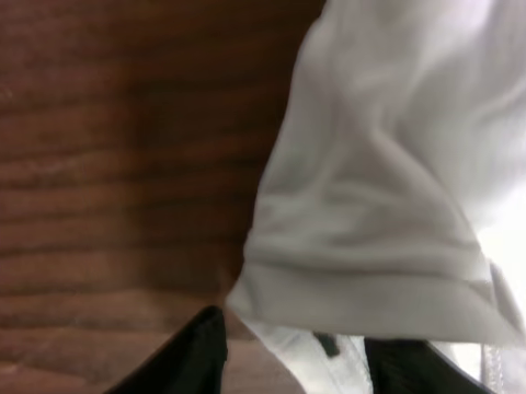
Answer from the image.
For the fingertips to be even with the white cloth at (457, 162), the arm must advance 0.9cm.
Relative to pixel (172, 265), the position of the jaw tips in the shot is lower.
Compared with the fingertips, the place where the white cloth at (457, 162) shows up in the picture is higher.
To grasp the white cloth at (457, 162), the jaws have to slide right.
